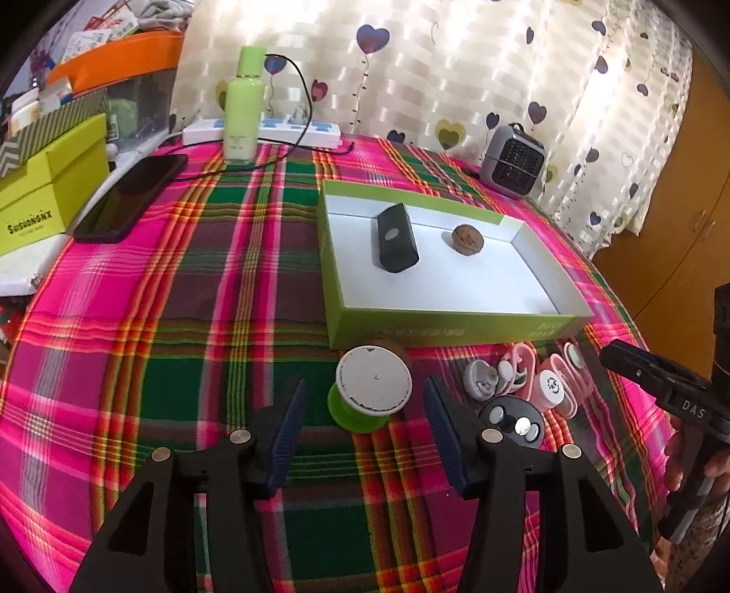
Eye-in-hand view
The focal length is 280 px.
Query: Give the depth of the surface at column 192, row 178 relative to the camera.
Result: ~24.3 cm
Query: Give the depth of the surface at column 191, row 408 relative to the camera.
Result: ~11.3 cm
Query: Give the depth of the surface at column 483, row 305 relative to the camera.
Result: ~21.7 cm
